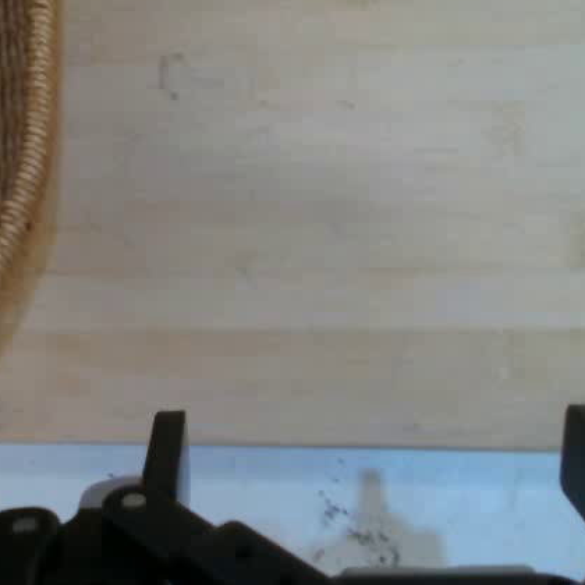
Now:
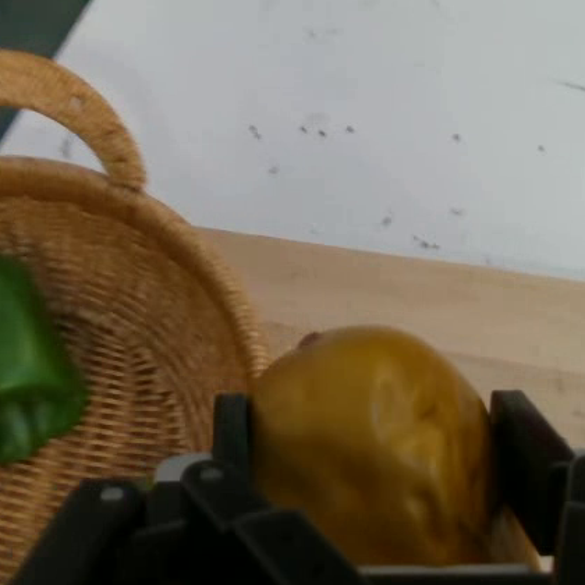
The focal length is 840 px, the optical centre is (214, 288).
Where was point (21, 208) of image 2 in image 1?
out of view
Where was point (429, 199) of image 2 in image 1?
out of view
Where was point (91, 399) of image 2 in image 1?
out of view
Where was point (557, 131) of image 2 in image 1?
out of view
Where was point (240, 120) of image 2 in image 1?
out of view
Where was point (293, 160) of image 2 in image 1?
out of view
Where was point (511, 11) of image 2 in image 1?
out of view
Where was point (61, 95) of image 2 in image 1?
out of view
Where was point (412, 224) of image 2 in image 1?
out of view
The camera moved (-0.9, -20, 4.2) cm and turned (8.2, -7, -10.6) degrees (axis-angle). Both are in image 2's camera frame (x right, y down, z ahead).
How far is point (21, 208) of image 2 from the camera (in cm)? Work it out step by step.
Match in image 1: out of view, so can't triangulate
Depth by eye ≈ 39.9 cm
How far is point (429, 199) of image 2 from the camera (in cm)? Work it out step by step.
Match in image 1: out of view, so can't triangulate
Depth by eye ≈ 44.3 cm
